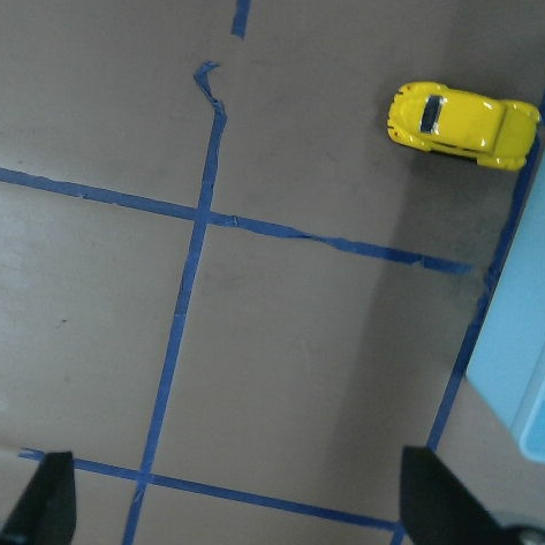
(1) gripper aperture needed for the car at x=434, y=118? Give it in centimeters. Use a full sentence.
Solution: Side to side, the width of the car at x=434, y=118 is about 4.3 cm.
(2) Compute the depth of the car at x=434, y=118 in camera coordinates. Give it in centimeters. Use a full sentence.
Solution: The z-distance from the camera to the car at x=434, y=118 is 37.2 cm.
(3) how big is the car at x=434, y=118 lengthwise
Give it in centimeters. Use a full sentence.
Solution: The estimated length of the car at x=434, y=118 is 10.6 cm.
